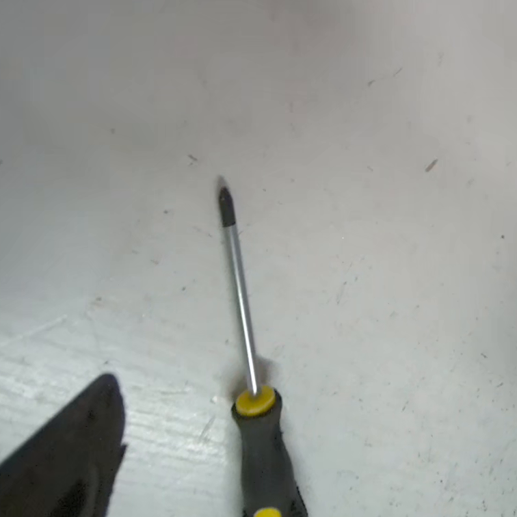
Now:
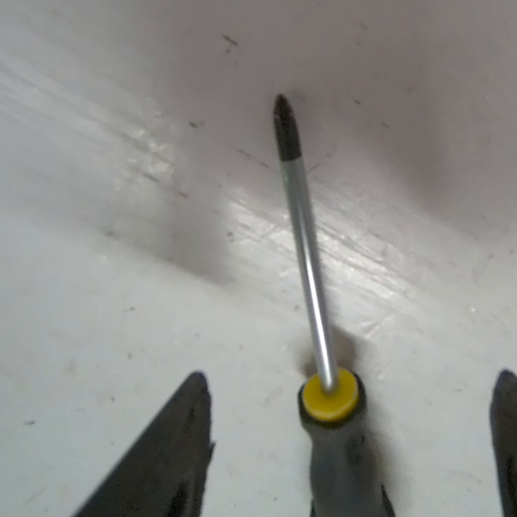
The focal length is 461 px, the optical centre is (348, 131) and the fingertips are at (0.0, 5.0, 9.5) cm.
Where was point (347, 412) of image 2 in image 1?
[269, 407]
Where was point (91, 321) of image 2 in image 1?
[72, 381]
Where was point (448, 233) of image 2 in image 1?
[320, 270]
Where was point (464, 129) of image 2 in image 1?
[323, 202]
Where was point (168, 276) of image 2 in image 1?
[135, 332]
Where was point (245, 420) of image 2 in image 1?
[184, 461]
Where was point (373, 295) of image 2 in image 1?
[277, 323]
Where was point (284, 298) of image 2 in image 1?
[219, 336]
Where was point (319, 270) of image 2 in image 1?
[243, 306]
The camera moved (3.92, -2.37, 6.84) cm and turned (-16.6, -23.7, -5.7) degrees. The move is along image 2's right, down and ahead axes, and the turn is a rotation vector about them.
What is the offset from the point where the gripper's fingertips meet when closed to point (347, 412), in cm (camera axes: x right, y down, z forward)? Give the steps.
Same point in image 1: (269, 407)
Lens distortion: small
With the camera's turn undone = (269, 407) rotated by (16.6, 23.7, 5.7) degrees = (443, 250)
Shift in y = 250 - 412 = -162 px
Pixels from centre = 250 - 131 = 119 px
Depth = (focal length · move down - pixels from centre · move ahead) / shift = (461 · (-2.37) - 119 · 6.84) / (-162) = (-1092.57 - 813.96) / (-162) = -1906.53 / (-162) = 11.8 cm
Right of the camera ≈ 0.0 cm
Down from the camera ≈ 6.8 cm
From the fingertips = (right, down, depth) - fingertips = (0.0, 6.8, 11.8) - (0.0, 5.0, 9.5) = (0.0, 1.8, 2.3) cm
Between the fingers? no
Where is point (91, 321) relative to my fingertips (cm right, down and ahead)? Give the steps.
Same point in image 1: (72, 381)
Lens distortion: small
With the camera's turn undone = (72, 381) rotated by (16.6, 23.7, 5.7) degrees = (291, 192)
Shift in x = 291 - 91 = 200 px
Pixels from centre = 291 - 348 = -57 px
Depth = (focal length · move right - pixels from centre · move ahead) / shift = (461 · 3.92 - (-57) · 6.84) / 200 = (1807.12 - (-389.88)) / 200 = 2197 / 200 = 11.0 cm
Right of the camera ≈ -6.1 cm
Down from the camera ≈ 4.3 cm
From the fingertips = (right, down, depth) - fingertips = (-6.1, 4.3, 11.0) - (0.0, 5.0, 9.5) = (-6.1, -0.7, 1.5) cm
Between the fingers? no
